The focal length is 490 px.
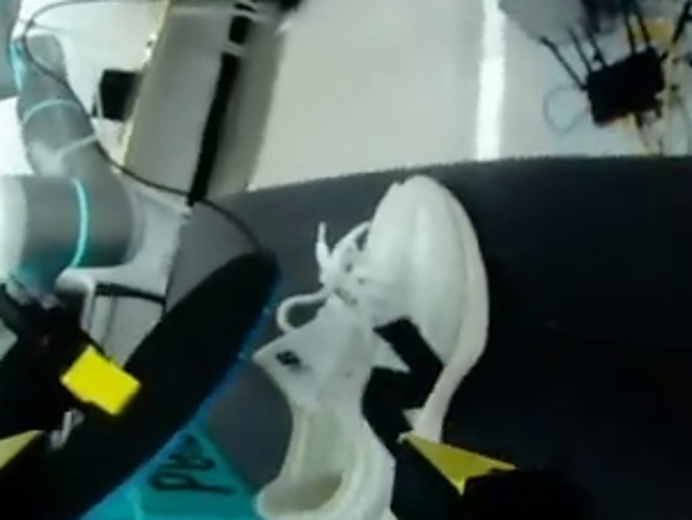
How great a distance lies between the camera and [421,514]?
90 millimetres

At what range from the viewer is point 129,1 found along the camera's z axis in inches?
111.10

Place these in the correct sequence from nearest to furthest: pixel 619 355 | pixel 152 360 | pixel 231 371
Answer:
pixel 231 371 → pixel 152 360 → pixel 619 355

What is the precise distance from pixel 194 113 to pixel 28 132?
3.021m

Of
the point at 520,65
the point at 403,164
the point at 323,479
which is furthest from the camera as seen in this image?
the point at 403,164

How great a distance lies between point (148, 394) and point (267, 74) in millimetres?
2965

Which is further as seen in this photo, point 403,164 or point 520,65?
point 403,164

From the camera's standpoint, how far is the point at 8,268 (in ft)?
1.222

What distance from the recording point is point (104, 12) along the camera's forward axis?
273.2 centimetres

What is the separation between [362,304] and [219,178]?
10.117 feet

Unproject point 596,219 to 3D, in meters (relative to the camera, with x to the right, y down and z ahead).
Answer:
(0.171, -0.026, 0.296)

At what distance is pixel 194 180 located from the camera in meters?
3.340

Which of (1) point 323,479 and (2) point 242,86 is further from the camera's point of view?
(2) point 242,86

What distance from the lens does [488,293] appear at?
360mm

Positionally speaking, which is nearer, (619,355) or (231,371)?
(231,371)

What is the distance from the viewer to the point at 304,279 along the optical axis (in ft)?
1.897

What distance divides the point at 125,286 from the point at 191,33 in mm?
1932

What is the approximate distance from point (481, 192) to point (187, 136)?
3.260 metres

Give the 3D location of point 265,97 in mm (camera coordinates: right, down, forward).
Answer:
(-466, -1002, 2859)

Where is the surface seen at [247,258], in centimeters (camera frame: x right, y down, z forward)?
(-5.4, -0.1, 26.3)

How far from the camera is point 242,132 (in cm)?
303.9

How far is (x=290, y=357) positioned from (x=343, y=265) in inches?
3.69

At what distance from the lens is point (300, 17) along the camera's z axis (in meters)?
2.658
